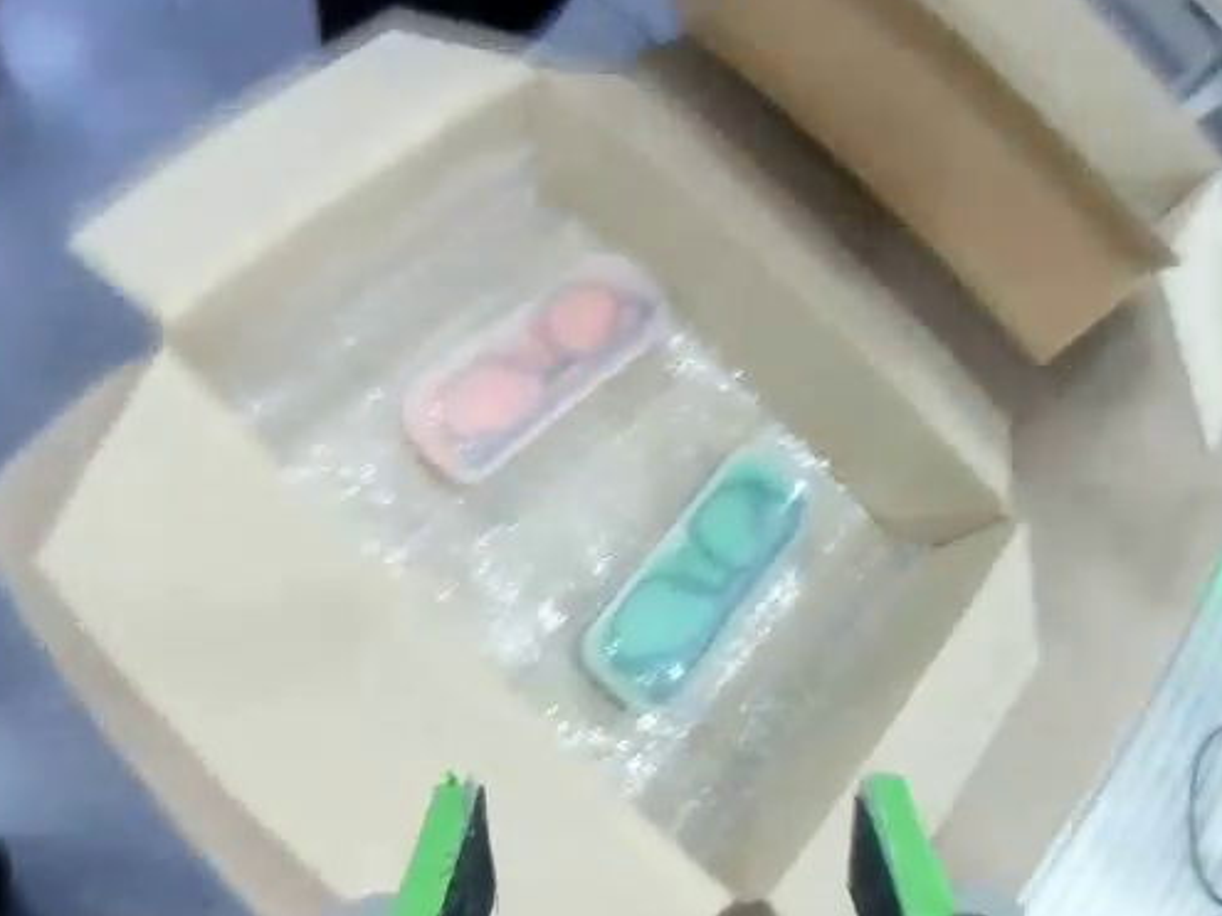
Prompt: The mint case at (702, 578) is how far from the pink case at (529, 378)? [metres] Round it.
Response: Close to 0.15 m.

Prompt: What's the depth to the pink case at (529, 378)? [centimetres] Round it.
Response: Its depth is about 49 cm.

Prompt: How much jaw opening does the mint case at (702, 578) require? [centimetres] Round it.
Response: 5 cm

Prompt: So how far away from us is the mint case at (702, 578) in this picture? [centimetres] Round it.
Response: It's 47 cm away.

